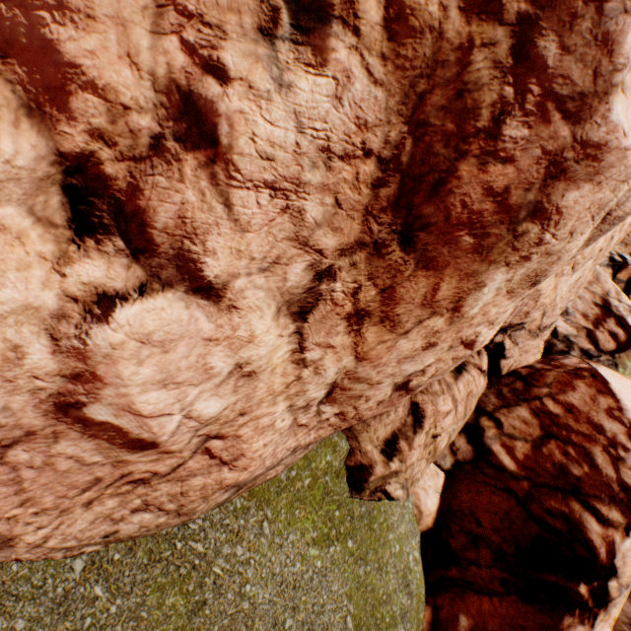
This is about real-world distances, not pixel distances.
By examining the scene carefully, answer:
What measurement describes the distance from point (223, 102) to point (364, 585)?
193 inches

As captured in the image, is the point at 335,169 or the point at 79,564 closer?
the point at 335,169

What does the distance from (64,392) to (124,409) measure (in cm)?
32

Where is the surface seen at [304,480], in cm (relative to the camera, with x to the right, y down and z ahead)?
(-13, 185, 354)

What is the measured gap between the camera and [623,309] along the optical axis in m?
7.27

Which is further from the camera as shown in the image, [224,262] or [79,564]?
[79,564]

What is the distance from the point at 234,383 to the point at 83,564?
2.37m

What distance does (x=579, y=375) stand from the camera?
5.45 meters

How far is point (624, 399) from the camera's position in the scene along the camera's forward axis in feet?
16.6

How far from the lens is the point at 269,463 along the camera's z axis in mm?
2975

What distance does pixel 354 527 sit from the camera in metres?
3.78

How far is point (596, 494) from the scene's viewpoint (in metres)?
4.33

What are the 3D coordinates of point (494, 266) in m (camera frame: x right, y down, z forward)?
(1.21, -0.33, 2.13)

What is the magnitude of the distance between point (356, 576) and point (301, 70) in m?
4.84

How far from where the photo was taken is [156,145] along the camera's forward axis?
159 cm

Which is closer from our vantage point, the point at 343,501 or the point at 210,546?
the point at 210,546

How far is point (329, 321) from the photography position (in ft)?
7.27

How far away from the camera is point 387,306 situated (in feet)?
7.52

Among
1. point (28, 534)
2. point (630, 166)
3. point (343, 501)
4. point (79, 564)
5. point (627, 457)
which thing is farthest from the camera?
point (627, 457)

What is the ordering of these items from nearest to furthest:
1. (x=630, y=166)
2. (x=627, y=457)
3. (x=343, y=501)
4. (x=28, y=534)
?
(x=630, y=166) → (x=28, y=534) → (x=343, y=501) → (x=627, y=457)

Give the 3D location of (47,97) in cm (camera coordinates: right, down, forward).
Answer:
(-125, -102, 147)

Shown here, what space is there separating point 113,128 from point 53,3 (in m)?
0.52

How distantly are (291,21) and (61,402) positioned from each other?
7.86ft
